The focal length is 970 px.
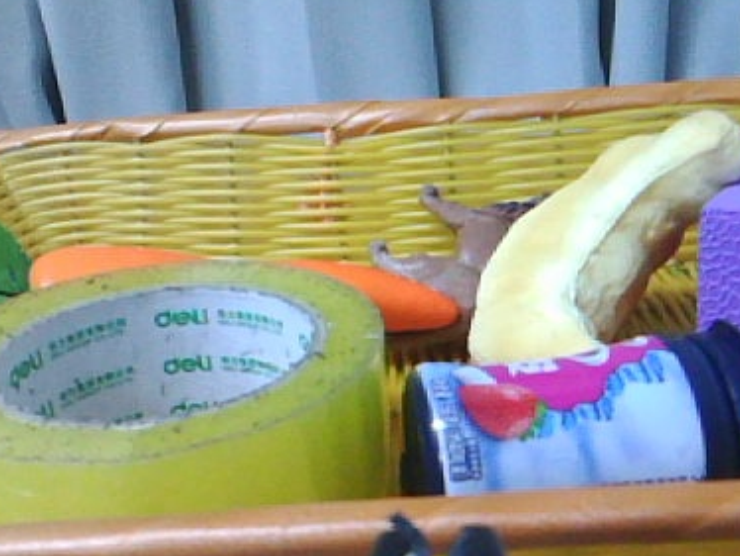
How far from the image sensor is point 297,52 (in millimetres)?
612

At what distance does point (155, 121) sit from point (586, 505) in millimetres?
307

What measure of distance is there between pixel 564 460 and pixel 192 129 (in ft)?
0.820

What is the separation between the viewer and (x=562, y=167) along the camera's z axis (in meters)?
0.397

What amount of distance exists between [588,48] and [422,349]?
335 millimetres

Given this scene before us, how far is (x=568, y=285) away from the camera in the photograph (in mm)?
290

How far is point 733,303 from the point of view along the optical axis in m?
0.285

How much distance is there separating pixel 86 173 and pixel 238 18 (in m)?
0.239

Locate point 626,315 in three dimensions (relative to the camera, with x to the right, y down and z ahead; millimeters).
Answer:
(82, 12, 304)

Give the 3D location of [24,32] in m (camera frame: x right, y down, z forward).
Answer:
(-0.206, -0.146, 0.607)

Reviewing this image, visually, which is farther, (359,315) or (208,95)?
(208,95)

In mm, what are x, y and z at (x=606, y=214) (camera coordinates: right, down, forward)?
(75, -20, 305)

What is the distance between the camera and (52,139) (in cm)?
41.2

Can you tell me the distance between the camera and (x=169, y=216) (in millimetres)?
407

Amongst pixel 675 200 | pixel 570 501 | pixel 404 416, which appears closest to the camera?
pixel 570 501

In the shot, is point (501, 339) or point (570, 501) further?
point (501, 339)

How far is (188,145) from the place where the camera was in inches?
16.03

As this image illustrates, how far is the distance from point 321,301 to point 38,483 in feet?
0.300

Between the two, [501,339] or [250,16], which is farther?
[250,16]

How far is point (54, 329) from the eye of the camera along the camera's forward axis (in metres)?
0.265

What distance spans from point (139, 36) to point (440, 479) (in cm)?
47.2

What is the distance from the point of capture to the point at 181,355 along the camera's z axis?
28.4 centimetres

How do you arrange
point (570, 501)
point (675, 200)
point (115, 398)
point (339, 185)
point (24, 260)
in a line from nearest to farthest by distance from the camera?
point (570, 501) < point (115, 398) < point (675, 200) < point (24, 260) < point (339, 185)
